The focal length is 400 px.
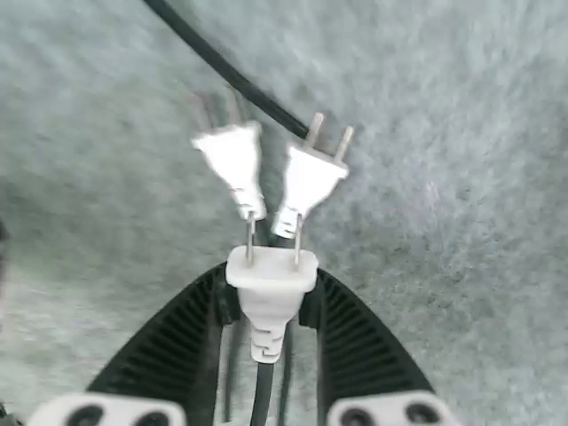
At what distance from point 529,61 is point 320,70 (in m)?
0.077

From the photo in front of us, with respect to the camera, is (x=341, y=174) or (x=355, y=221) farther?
(x=355, y=221)

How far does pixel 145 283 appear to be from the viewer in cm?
19.8

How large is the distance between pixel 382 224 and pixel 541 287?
3.53 inches

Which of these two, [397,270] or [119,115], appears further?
[397,270]

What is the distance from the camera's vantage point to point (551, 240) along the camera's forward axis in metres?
0.186

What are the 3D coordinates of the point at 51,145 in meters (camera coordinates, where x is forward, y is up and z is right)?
(0.165, 0.026, -0.093)

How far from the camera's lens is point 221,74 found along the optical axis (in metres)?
0.151

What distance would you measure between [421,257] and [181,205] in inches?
4.48

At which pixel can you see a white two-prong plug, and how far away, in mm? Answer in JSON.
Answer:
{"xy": [271, 269], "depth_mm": 123}

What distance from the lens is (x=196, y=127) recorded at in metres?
0.160

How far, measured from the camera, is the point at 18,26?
0.473 feet

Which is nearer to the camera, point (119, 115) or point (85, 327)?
point (119, 115)

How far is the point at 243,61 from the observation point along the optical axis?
0.149m

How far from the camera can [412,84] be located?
15.4cm

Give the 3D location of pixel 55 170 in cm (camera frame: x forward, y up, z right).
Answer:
(17.1, 1.6, -9.5)

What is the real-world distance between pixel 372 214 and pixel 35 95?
146mm

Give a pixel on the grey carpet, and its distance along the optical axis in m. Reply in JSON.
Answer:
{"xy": [461, 133], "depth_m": 0.162}

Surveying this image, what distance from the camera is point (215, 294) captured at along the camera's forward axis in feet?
0.380

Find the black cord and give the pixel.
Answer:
(258,394)
